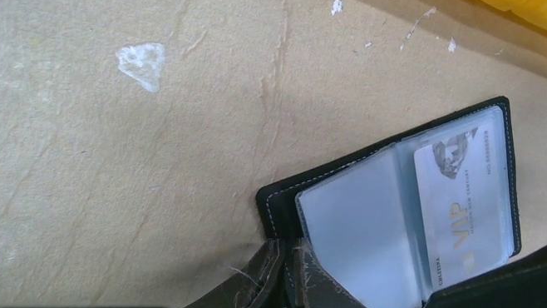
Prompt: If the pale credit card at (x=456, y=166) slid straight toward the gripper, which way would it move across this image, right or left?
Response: left

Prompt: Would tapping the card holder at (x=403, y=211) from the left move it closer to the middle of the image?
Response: no

